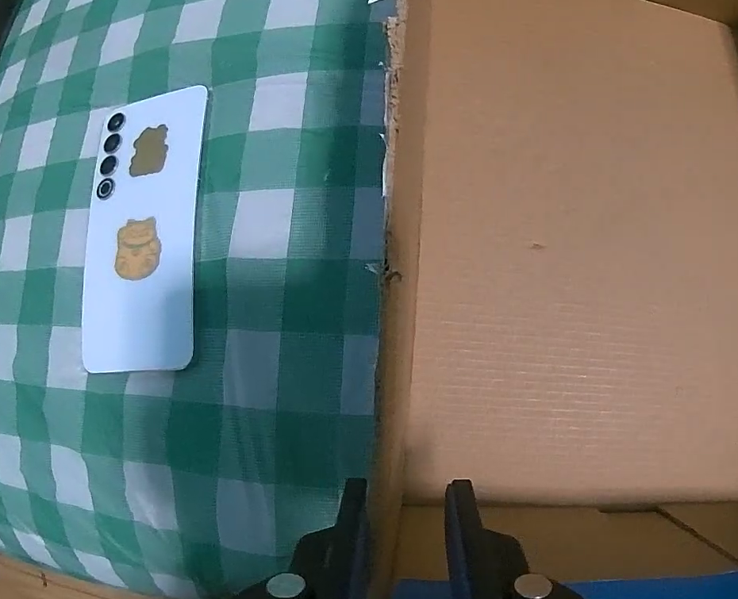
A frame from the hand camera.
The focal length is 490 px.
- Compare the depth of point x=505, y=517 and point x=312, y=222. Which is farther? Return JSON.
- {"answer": "point x=312, y=222"}
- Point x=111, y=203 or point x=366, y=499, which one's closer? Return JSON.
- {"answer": "point x=366, y=499"}
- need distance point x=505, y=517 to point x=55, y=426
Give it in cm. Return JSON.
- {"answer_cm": 24.9}
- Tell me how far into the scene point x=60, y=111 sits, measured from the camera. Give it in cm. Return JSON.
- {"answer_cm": 26.6}
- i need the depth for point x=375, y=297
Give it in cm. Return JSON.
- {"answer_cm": 22.2}
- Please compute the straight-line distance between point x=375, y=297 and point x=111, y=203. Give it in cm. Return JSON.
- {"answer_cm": 16.3}
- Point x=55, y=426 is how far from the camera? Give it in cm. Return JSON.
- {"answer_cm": 23.5}
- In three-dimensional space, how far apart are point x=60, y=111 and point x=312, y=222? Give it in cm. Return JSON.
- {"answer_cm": 20.9}
